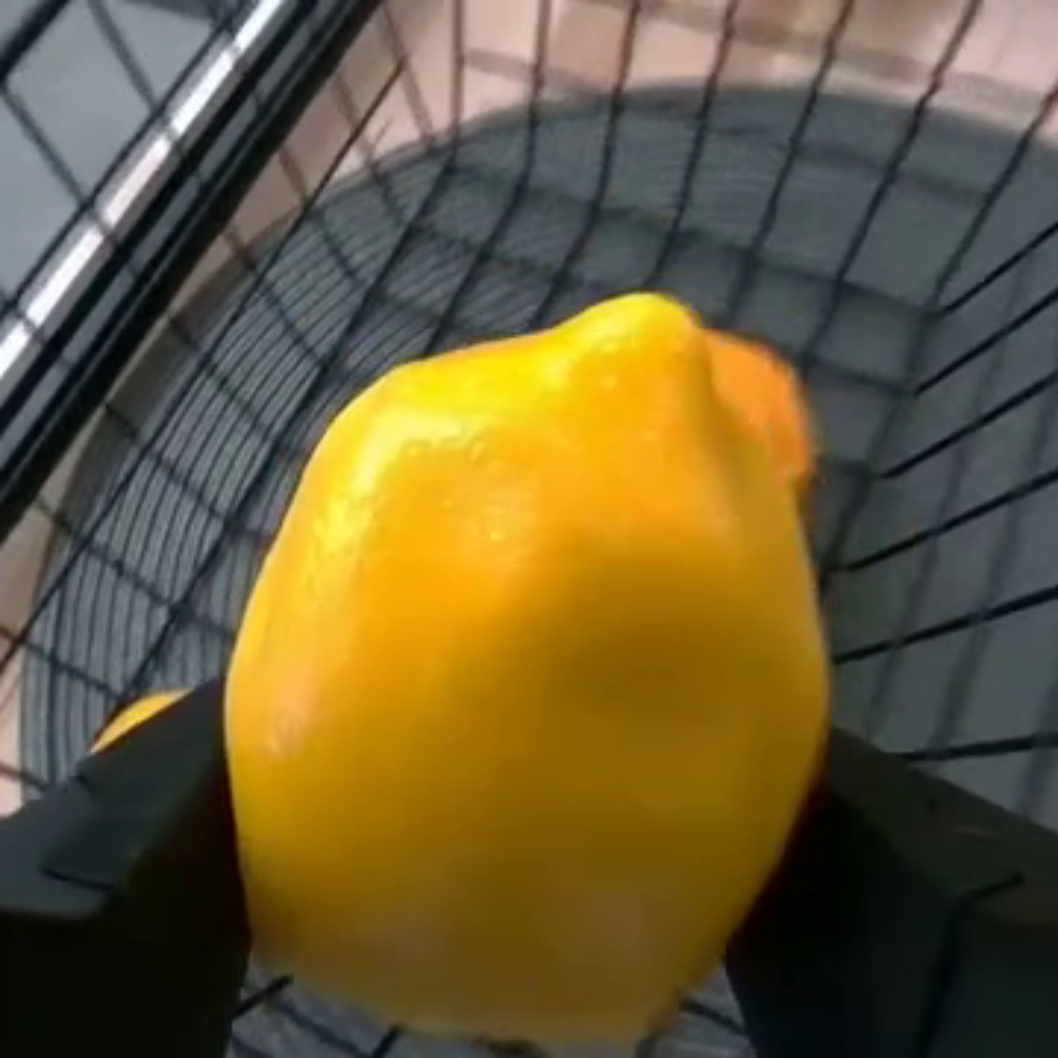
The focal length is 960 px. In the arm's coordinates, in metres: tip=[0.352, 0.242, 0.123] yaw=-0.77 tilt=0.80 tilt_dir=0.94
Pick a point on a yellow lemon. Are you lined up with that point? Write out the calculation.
Yellow lemon: at (530, 662)
Where the gripper would land if lowered straight down: (491, 703)
Error right in the image ≈ 0.005 m
Error up in the image ≈ -0.009 m (as if seen from straight overhead; perspective puts the point's pixel above the landing spot)
Image right, in the arm's axes = (cos(yaw), sin(yaw)) = (cos(-0.77), sin(-0.77)) = (0.718, -0.696)
Image up, in the arm's axes = (-sin(yaw), cos(yaw)) = (0.696, 0.718)
Move = error right × image right + error up × image up = 0.005 × (0.718, -0.696) + (-0.009) × (0.696, 0.718) = (-0.003, -0.010) m
Goal = tip + move = (0.352, 0.242) + (-0.003, -0.010) = (0.349, 0.232) m
Distance to move = √((-0.003)² + (-0.010)²) = 0.010 m
Lined up (within 0.02 m)? 0.010 < 0.02, so yes
